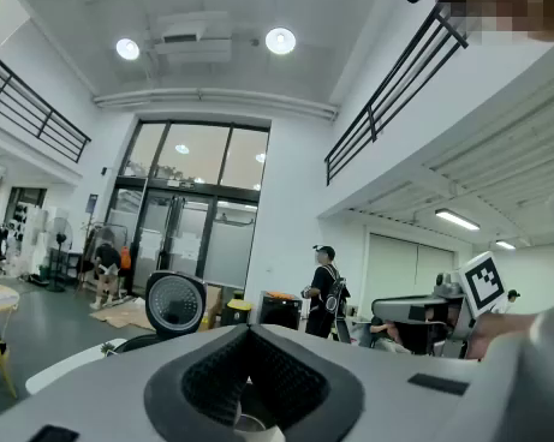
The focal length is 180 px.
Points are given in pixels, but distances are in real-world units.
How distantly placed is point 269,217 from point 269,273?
1.055 m

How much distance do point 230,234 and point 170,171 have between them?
206.2 cm

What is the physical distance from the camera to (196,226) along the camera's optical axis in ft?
11.373

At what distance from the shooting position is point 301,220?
11.726 ft

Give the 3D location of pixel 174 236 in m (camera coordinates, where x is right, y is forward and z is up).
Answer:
(-2.084, 3.340, -0.289)

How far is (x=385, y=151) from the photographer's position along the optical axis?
185.4 cm

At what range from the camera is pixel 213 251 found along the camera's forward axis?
11.277ft

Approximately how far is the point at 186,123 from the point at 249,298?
438.8cm

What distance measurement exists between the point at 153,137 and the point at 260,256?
3997 mm

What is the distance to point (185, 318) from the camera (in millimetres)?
611

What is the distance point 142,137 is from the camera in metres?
3.735

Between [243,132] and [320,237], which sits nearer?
[320,237]

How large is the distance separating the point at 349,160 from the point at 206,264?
322.3cm

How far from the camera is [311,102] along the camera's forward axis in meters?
3.657

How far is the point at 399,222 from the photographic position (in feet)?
13.047

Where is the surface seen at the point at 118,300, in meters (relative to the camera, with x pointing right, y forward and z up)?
(-2.916, 2.404, -1.471)

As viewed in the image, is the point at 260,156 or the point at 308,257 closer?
the point at 308,257

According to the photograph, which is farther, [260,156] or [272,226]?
[260,156]

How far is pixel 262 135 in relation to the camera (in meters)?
4.196

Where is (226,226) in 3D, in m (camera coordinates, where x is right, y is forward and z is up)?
(-1.024, 3.595, -0.104)

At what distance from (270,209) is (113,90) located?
16.945ft
